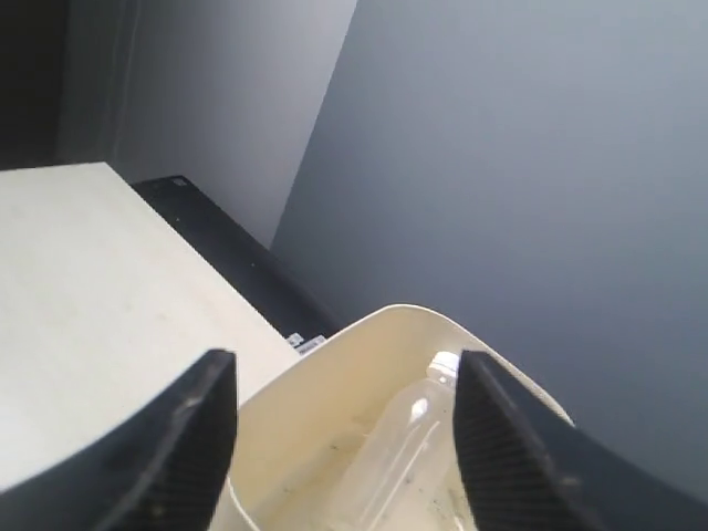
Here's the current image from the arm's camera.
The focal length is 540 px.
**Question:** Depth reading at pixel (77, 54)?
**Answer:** The distance from the camera to pixel (77, 54) is 137 centimeters.

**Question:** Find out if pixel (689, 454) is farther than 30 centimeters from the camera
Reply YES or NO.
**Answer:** YES

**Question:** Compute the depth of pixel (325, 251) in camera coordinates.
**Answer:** Seen from the camera, pixel (325, 251) lies at a depth of 91 centimeters.

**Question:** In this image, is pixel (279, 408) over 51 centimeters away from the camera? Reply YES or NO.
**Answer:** NO

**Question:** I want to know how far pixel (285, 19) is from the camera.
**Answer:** In camera coordinates, pixel (285, 19) has a depth of 93 centimeters.

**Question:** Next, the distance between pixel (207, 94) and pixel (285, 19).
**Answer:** Pixel (207, 94) and pixel (285, 19) sit about 26 centimeters from each other.

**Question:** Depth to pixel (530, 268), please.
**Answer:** Pixel (530, 268) is at a depth of 70 centimeters.

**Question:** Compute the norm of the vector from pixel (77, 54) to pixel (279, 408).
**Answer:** Going straight from pixel (77, 54) to pixel (279, 408) covers 133 centimeters.

